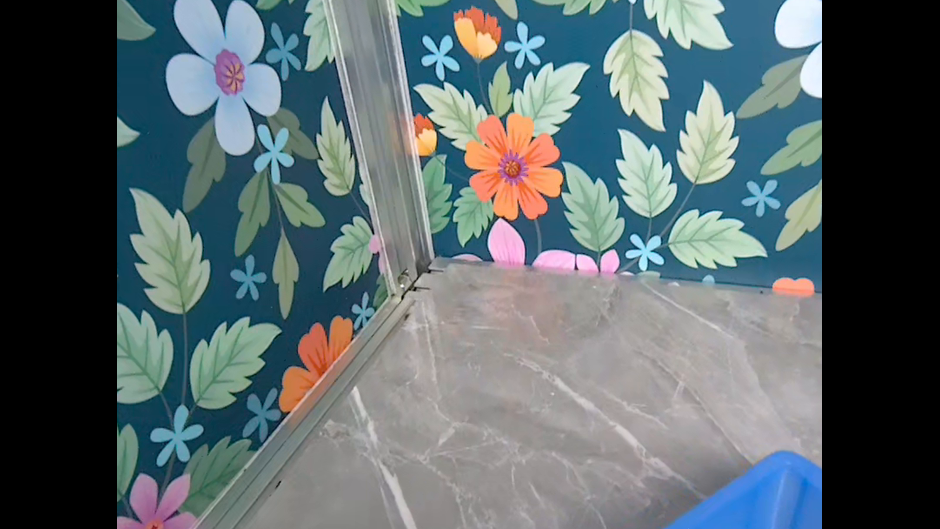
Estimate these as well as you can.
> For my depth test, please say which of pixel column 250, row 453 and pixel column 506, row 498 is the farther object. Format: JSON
{"result": "pixel column 250, row 453"}
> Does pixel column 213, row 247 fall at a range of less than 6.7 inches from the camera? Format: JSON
{"result": false}
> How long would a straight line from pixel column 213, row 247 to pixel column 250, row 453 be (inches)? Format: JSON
{"result_in": 5.6}
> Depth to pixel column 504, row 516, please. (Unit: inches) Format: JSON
{"result_in": 11.7}
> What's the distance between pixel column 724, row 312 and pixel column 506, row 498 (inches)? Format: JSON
{"result_in": 8.8}
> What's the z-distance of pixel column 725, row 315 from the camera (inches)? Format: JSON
{"result_in": 16.4}
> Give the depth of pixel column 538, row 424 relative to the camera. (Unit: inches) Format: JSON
{"result_in": 13.8}
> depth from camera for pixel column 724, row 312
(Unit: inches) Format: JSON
{"result_in": 16.5}
